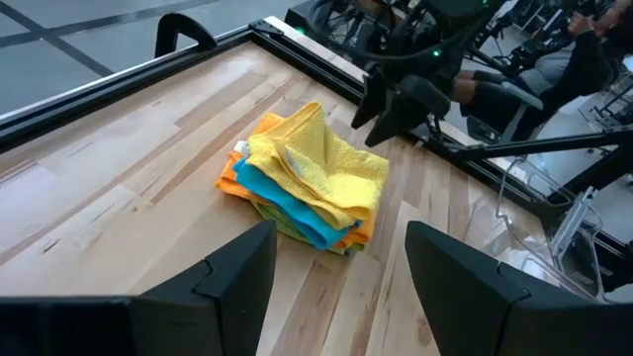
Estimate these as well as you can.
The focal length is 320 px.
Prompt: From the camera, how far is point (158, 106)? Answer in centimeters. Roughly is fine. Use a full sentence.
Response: The distance from the camera to point (158, 106) is 44cm.

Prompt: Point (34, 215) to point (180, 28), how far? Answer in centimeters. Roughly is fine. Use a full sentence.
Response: The actual distance between point (34, 215) and point (180, 28) is close to 38cm.

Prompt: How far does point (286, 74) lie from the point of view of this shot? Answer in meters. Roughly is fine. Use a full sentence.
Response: Relative to the camera, point (286, 74) sits at a depth of 0.65m.

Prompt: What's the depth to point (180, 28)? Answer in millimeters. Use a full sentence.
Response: In this image, the depth of point (180, 28) is roughly 537mm.

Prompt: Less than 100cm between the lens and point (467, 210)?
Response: yes

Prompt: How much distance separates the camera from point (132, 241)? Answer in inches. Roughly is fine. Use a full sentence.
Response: From the viewpoint of this photo, point (132, 241) is 12in away.

